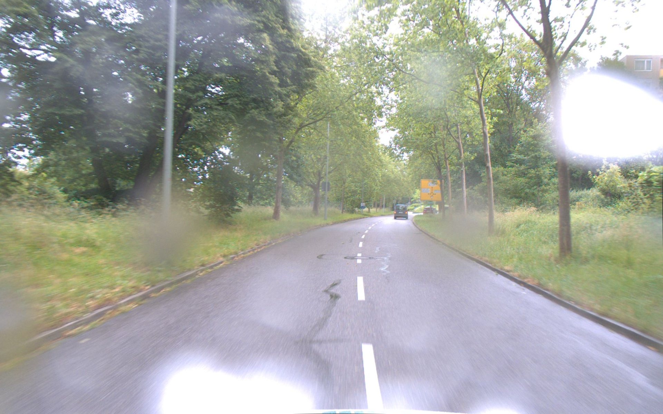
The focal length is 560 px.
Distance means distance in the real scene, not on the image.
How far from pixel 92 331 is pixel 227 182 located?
20514mm

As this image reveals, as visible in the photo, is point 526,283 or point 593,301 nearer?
point 593,301

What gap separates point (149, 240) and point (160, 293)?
662 centimetres

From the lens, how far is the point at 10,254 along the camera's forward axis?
10.3 metres

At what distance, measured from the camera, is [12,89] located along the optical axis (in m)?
22.8

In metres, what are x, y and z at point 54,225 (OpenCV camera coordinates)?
(-7.01, 0.53, 13.84)

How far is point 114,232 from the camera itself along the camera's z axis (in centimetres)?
1512

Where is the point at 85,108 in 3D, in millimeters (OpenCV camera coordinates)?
(-9020, -3267, 20008)

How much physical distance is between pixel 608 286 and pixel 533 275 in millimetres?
2684

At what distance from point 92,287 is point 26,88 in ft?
61.5

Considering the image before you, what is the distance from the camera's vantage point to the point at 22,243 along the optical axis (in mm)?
10822

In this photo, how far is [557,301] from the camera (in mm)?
9861

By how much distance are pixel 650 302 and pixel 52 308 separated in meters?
8.33

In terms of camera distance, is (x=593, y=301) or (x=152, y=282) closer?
(x=593, y=301)

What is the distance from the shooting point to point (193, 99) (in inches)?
866

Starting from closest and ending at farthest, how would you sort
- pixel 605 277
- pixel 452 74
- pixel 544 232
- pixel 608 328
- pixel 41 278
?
pixel 608 328, pixel 41 278, pixel 605 277, pixel 544 232, pixel 452 74

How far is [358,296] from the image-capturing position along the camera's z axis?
913 centimetres

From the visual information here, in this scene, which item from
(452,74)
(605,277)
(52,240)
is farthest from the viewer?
(452,74)

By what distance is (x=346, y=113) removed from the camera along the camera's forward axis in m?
35.6

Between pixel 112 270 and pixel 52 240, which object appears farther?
pixel 52 240

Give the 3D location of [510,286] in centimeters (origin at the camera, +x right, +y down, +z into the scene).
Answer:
(354, 161, 1137)

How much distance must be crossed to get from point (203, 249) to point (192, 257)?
1.73 m

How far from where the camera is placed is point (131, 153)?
23913mm
